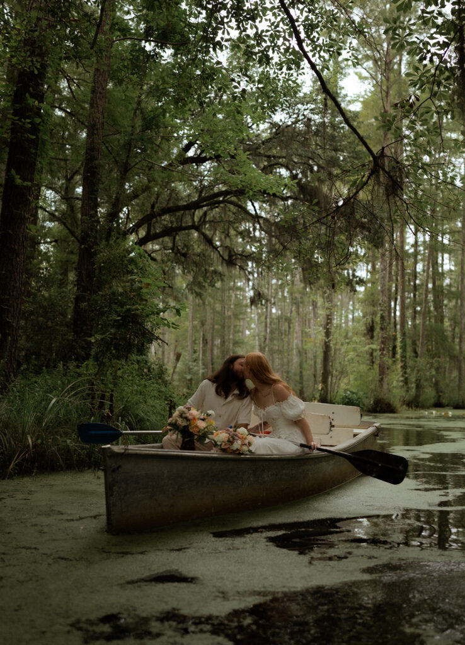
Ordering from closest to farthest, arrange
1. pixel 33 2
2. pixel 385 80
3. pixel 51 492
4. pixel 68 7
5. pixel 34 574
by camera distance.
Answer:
pixel 34 574 → pixel 51 492 → pixel 68 7 → pixel 33 2 → pixel 385 80

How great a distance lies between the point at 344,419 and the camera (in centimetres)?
898

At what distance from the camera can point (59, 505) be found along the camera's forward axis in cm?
459

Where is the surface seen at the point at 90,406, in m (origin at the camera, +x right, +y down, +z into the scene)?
(-1.54, 0.91, 6.46)

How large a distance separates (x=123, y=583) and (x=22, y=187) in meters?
5.69

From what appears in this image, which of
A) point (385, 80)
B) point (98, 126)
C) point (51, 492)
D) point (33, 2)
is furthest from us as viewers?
point (385, 80)

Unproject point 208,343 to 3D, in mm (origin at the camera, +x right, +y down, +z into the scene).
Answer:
(-1027, 918, 25984)

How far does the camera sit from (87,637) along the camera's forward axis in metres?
2.27

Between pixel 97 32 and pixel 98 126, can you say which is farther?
pixel 98 126

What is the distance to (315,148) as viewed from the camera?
42.7 ft

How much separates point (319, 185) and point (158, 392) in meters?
6.30

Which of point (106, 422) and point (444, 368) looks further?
point (444, 368)

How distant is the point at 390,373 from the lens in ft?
65.9

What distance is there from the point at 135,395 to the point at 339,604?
5.31m

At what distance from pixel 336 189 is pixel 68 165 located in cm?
1009

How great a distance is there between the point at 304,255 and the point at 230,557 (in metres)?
5.14

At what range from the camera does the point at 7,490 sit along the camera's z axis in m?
4.99

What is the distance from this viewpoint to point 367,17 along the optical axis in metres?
4.97

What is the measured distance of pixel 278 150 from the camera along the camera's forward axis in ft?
42.8

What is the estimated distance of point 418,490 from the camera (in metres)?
5.71

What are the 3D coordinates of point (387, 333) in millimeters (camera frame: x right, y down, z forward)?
(4916, 349, 18922)

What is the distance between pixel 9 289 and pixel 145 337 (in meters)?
1.76

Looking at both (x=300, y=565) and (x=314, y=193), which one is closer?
(x=300, y=565)
